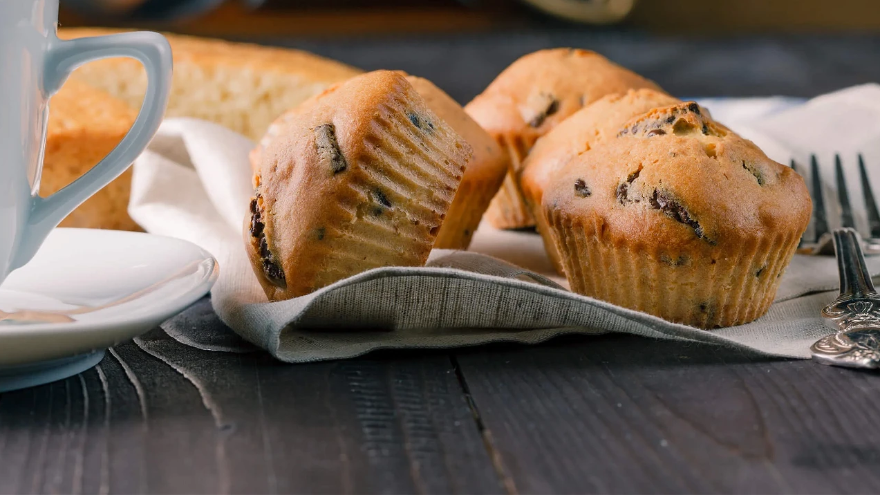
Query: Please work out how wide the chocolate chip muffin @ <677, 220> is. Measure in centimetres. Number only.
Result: 6.3
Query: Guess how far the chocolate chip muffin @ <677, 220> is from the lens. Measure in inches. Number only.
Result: 16.3
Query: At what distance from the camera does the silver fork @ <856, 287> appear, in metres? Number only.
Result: 0.431
